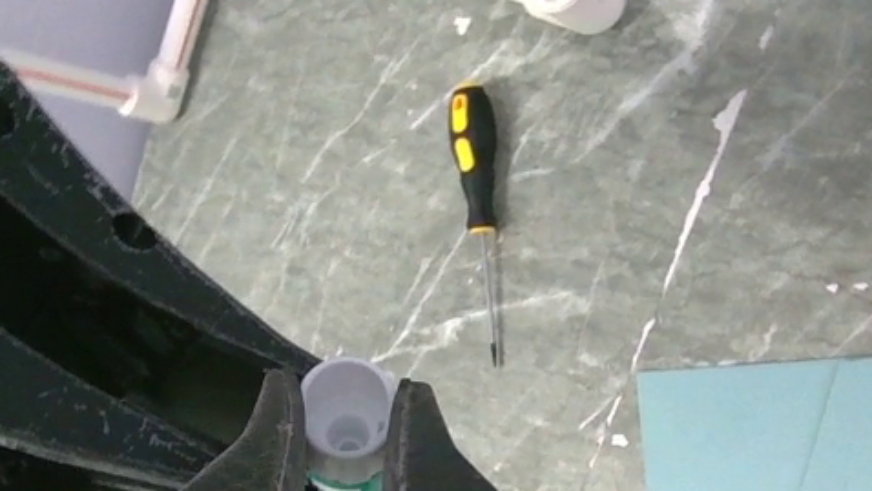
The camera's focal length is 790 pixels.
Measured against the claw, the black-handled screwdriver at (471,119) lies right.
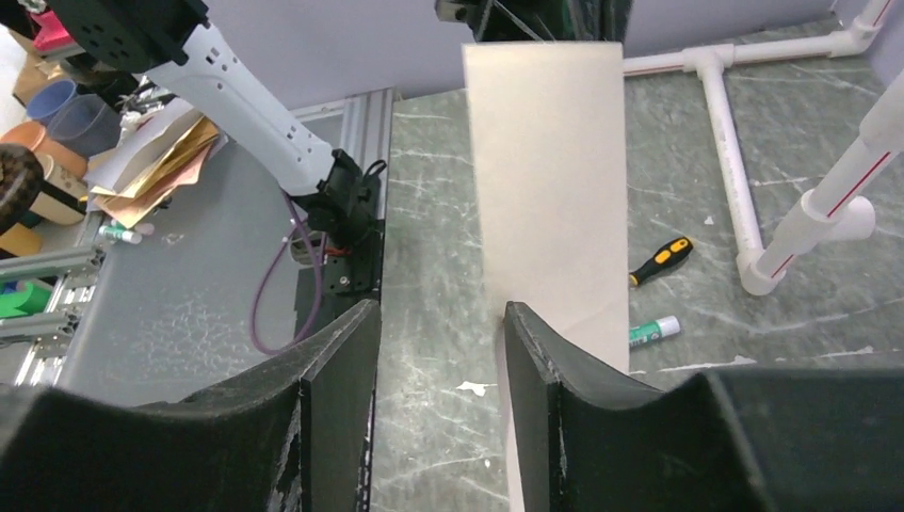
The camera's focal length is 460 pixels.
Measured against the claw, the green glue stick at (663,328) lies right.
